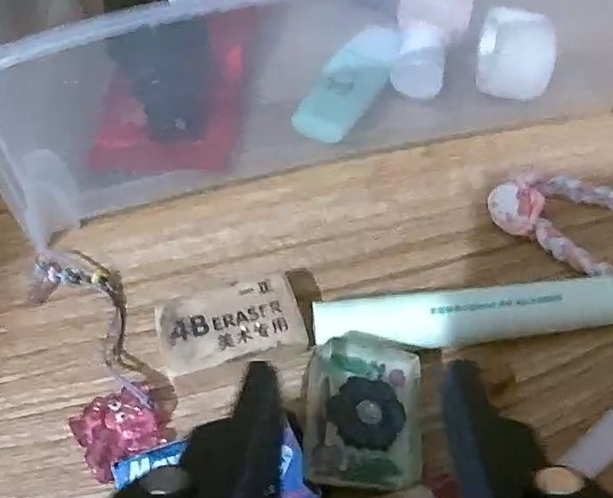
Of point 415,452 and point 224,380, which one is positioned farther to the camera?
point 224,380

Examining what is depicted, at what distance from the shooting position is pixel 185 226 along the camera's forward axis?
18.3cm

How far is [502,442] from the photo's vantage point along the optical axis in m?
0.09

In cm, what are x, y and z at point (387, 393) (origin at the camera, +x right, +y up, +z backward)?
(2.0, -3.6, -13.1)

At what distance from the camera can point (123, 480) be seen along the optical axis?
12.4 cm

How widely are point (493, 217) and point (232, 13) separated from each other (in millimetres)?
110

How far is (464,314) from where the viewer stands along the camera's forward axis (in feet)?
0.47

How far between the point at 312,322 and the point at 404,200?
5.8 centimetres

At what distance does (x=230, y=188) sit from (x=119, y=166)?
0.138ft

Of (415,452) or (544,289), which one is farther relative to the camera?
(544,289)

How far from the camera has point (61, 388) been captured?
0.15m

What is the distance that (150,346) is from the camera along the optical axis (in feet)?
0.51

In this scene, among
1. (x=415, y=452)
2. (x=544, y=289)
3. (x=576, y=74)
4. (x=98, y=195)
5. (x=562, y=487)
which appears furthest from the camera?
(x=576, y=74)

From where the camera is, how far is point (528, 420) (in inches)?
5.52

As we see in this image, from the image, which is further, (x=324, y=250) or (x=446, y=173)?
(x=446, y=173)

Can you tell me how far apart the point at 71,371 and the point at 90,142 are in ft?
0.22

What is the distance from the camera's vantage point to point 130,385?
0.14 metres

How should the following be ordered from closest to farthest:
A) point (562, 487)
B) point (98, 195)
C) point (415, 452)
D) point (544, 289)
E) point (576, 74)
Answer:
1. point (562, 487)
2. point (415, 452)
3. point (544, 289)
4. point (98, 195)
5. point (576, 74)

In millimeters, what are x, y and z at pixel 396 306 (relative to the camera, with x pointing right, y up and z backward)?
(24, -15, -147)

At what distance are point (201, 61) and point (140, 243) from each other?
0.216 feet

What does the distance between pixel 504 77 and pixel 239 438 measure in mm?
161

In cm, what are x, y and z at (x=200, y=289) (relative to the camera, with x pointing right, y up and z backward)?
(-3.3, -1.2, -16.9)

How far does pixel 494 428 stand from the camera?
0.09 m
